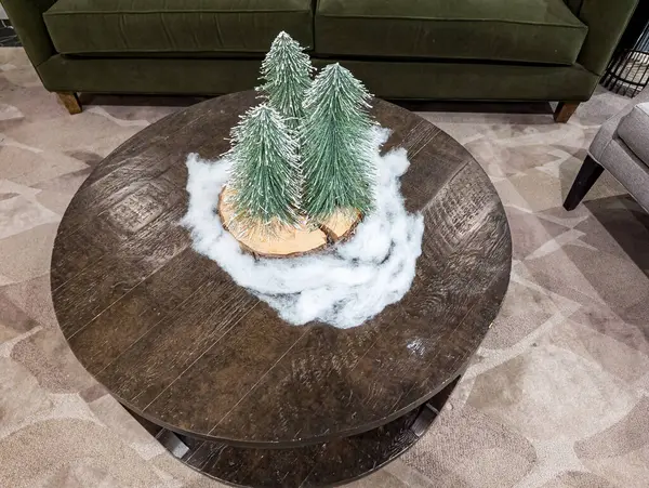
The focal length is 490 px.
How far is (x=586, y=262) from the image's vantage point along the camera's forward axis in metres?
1.48

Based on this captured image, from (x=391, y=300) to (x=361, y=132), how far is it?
313 millimetres

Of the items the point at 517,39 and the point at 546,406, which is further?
the point at 517,39

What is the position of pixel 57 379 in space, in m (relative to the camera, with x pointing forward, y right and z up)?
(1.22, -0.66, -0.34)

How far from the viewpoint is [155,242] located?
1.00 meters

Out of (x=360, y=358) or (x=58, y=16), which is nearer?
(x=360, y=358)

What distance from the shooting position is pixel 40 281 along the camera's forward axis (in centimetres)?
141

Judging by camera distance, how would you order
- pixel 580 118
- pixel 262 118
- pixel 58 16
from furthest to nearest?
pixel 580 118, pixel 58 16, pixel 262 118

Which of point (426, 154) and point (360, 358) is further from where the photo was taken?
point (426, 154)

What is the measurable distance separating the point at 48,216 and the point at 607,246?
1783mm

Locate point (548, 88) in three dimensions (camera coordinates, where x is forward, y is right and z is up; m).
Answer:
(1.80, 0.83, 0.57)

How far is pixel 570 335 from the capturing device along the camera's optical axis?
132 centimetres

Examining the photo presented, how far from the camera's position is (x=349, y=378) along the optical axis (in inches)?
32.3

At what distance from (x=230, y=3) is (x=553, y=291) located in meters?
1.37

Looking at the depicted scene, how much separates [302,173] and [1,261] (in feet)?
3.58

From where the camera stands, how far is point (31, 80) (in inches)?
84.0

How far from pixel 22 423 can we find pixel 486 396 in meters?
1.11

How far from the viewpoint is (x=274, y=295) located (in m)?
0.92

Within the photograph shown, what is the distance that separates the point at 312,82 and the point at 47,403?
98 cm

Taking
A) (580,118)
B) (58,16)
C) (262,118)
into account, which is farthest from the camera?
(580,118)

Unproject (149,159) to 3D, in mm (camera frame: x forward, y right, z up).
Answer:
(1164, -416, 201)

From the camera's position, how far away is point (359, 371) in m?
0.83

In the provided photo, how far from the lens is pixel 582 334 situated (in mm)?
1319
